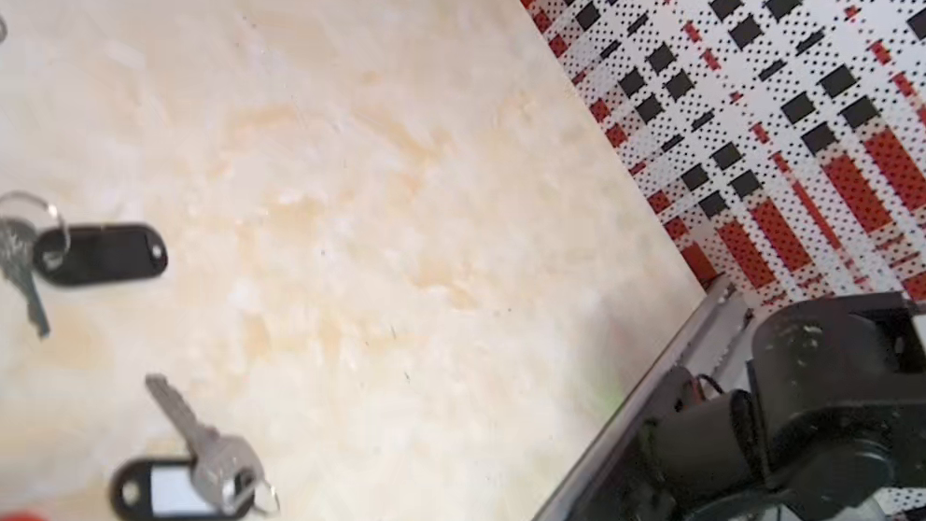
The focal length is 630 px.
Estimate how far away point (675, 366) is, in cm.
48.3
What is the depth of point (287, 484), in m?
0.24
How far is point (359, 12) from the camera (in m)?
0.43
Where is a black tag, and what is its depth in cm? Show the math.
Position in the image: (119, 251)
Opposite edges: (34, 260), (165, 247)
Size in pixels = √((165 - 34)² + (260 - 247)²) = 132 px
Real size ≈ 4.6 cm
Distance from the camera = focal length × real size / size in pixels = 630 × 4.6 / 132 = 22.0 cm
